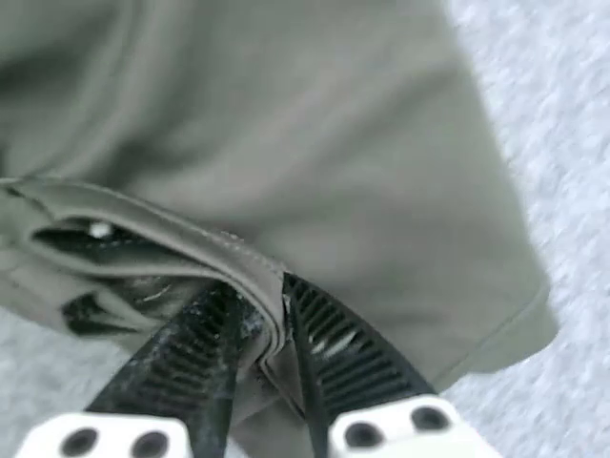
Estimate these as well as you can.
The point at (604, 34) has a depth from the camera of 15.1 cm.
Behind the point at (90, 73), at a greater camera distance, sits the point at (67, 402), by 3.6 cm.
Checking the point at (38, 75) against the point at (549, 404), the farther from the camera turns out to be the point at (549, 404).
